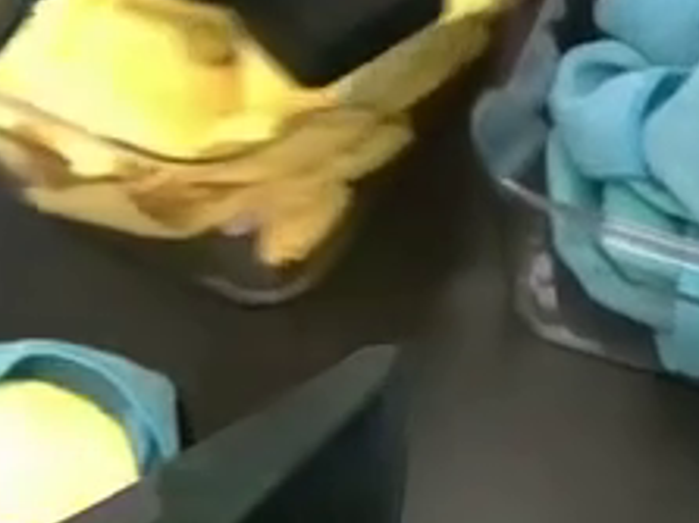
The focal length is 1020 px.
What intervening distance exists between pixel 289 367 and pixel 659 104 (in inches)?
6.72

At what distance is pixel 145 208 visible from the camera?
1.232 feet

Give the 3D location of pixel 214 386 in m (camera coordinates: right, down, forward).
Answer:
(-0.047, 0.047, 0.404)

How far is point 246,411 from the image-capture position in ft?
1.303

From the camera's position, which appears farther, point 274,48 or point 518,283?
point 518,283

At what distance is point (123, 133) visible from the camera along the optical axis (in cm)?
33.5

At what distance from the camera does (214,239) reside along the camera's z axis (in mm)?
397

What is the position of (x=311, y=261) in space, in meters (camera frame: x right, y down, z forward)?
(-0.013, 0.000, 0.420)

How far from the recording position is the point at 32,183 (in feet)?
1.269

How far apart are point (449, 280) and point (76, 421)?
0.144 m

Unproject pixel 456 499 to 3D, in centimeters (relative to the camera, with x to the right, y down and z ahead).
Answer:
(3.9, 8.5, 36.7)

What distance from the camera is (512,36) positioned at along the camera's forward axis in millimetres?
482

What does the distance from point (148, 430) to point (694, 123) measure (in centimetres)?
20.9

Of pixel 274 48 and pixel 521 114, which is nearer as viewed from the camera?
pixel 274 48

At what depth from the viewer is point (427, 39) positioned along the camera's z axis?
35.4 centimetres

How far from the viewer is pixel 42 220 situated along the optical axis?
45.5 centimetres

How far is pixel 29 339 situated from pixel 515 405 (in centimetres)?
18.7

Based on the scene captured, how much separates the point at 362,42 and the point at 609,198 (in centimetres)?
12.3

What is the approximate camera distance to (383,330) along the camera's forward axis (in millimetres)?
407

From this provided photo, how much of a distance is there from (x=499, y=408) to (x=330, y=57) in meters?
0.155
